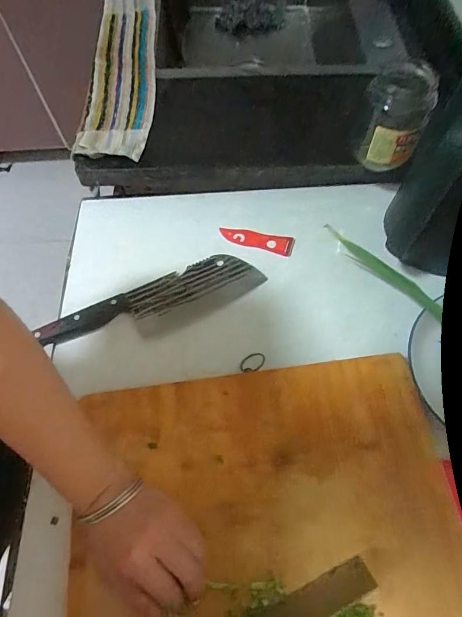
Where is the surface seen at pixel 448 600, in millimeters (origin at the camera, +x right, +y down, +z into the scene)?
(189, 254, 350)

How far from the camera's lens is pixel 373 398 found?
43.1cm

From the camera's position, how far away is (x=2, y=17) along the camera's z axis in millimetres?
1160

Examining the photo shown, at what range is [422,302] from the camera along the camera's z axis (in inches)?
18.67

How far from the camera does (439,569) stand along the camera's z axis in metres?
0.36

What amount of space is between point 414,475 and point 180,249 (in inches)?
15.26

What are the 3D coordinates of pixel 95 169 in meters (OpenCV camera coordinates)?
(-0.191, -0.195, 0.566)

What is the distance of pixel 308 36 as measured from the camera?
3.430ft

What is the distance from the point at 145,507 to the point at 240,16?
1101mm

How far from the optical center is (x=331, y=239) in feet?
1.78

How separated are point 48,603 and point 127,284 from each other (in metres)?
0.36

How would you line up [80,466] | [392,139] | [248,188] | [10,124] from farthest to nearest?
[10,124], [248,188], [392,139], [80,466]

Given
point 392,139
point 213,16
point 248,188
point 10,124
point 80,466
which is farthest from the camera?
point 10,124

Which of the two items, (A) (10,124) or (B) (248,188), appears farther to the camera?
(A) (10,124)

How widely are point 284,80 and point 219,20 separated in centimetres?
53.7

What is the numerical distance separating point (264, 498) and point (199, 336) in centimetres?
19.9

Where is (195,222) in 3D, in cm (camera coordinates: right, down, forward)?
(-5.2, -12.6, 58.7)

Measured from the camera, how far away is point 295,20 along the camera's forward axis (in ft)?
3.30

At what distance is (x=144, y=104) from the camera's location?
0.61m

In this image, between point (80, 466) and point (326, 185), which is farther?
point (326, 185)

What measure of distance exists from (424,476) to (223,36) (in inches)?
45.34

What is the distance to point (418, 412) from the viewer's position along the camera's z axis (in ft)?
1.37

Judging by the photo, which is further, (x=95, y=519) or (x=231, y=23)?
(x=231, y=23)
